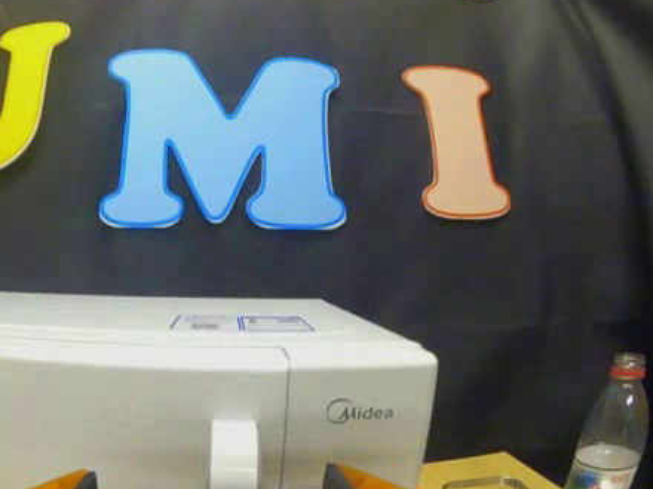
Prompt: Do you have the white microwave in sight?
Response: yes

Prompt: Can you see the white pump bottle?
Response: no

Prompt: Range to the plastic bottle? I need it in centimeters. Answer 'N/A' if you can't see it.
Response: around 30.3 cm

